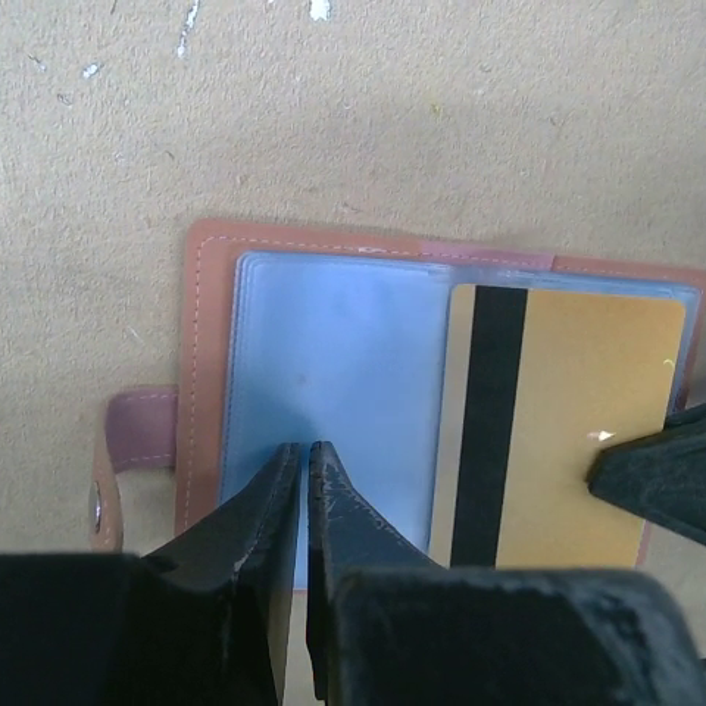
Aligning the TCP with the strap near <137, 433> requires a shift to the left.
